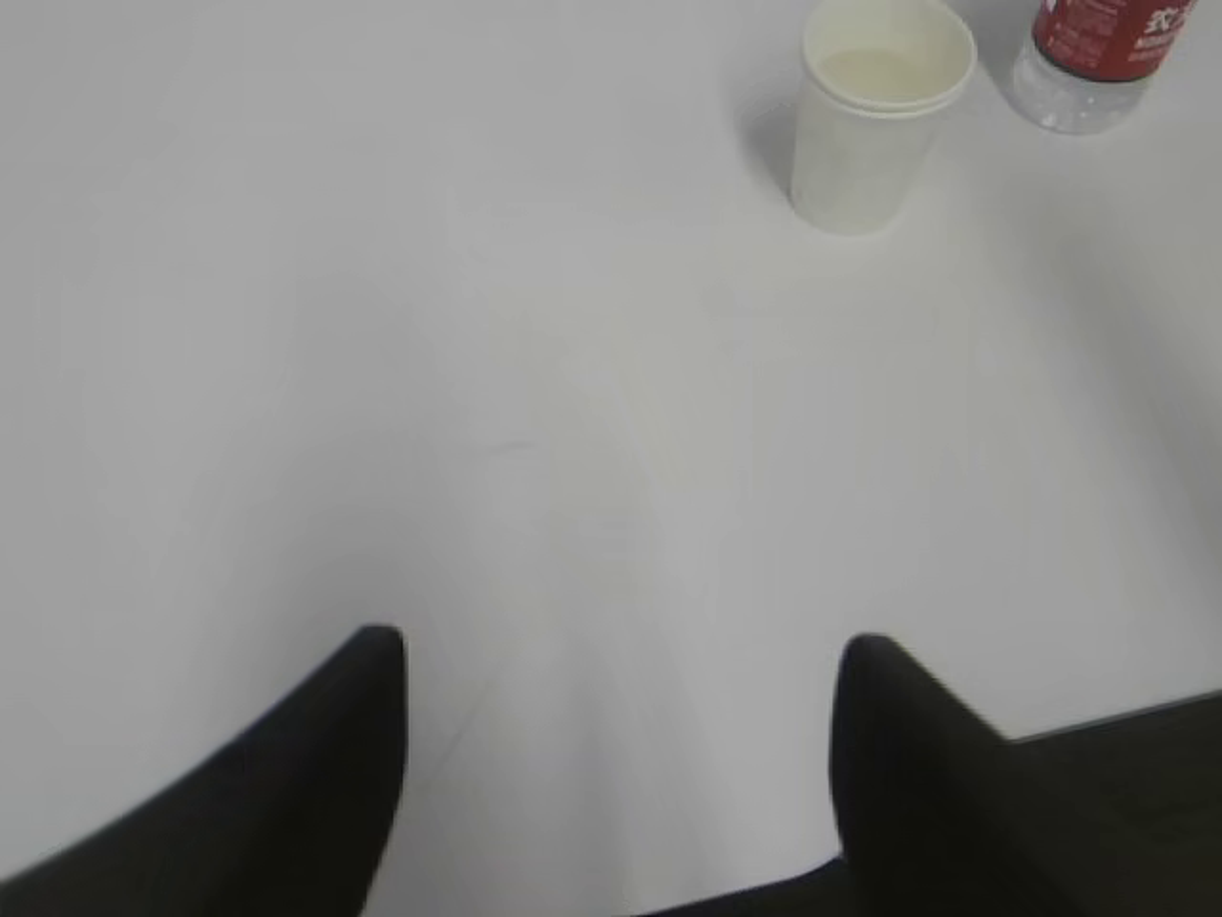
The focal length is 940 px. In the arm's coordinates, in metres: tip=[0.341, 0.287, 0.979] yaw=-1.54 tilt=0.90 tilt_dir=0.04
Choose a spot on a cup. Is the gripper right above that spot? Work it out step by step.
Cup: at (879, 117)
Spot straight below the gripper: (627, 865)
Offset right in the image ~ 0.099 m
Offset up in the image ~ 0.256 m
Image right, in the arm's axes = (cos(yaw), sin(yaw)) = (cos(-1.54), sin(-1.54)) = (0.031, -1.000)
Image up, in the arm's axes = (-sin(yaw), cos(yaw)) = (1.000, 0.031)
Move = offset right * image right + offset up * image up = 0.099 * (0.031, -1.000) + 0.256 * (1.000, 0.031) = (0.259, -0.091) m
New position = tip + move = (0.341, 0.287) + (0.259, -0.091) = (0.600, 0.196) m
Distance to move = sqrt(0.259**2 + (-0.091)**2) = 0.275 m
Lined up (within 0.02 m)? 0.275 >= 0.02, so no
